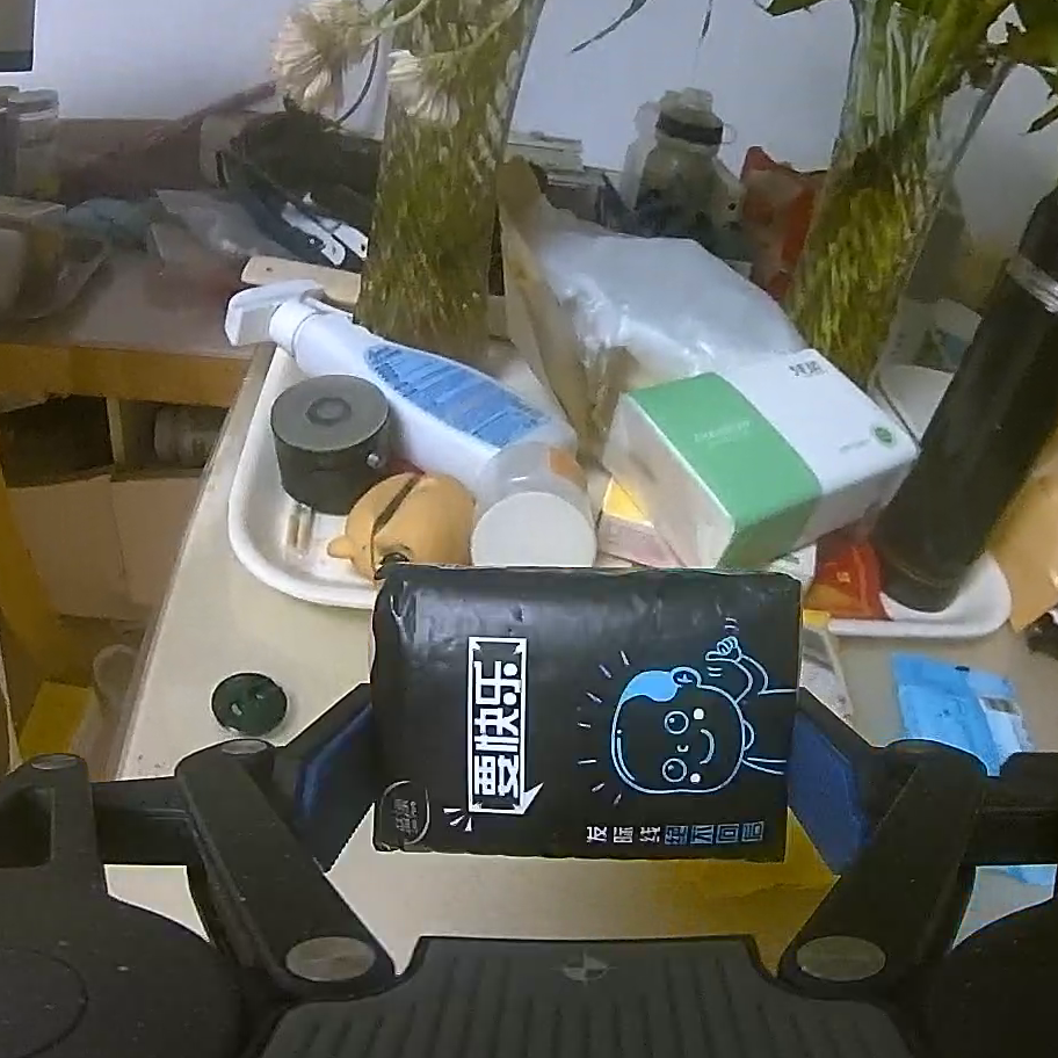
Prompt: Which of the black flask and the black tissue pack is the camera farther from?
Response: black flask

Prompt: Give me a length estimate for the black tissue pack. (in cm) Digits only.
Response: 6.4

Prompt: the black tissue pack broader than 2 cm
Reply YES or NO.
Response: YES

